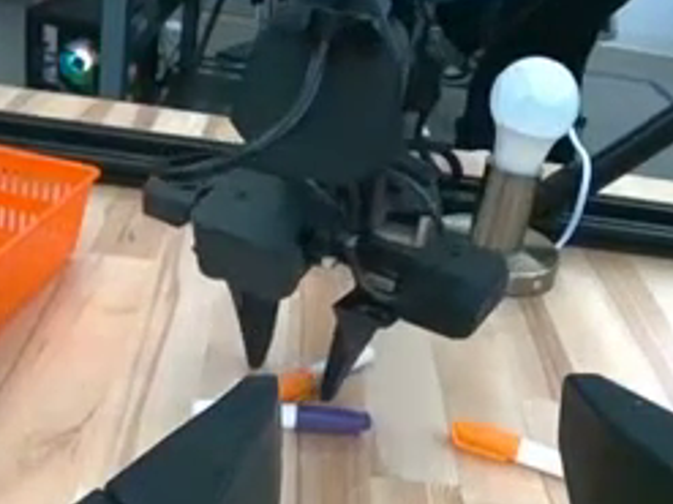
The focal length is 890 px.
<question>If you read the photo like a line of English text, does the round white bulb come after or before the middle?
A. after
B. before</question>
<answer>A. after</answer>
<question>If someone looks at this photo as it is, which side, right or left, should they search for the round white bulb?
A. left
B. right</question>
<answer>B. right</answer>
